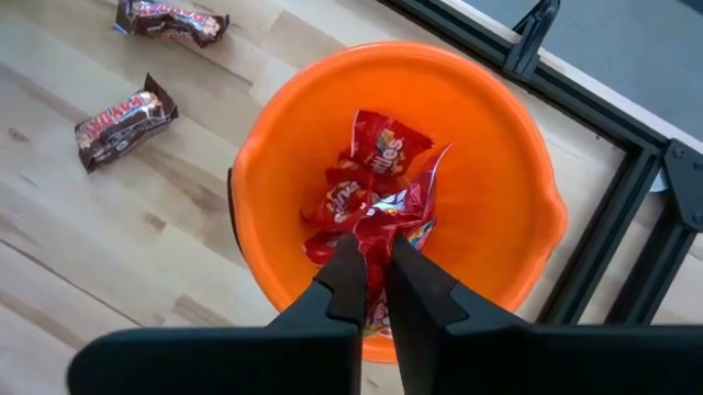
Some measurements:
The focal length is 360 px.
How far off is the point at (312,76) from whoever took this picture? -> 188 mm
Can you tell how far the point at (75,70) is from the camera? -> 317 mm
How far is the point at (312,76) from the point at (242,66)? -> 164 mm
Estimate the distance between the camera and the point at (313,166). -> 270 mm
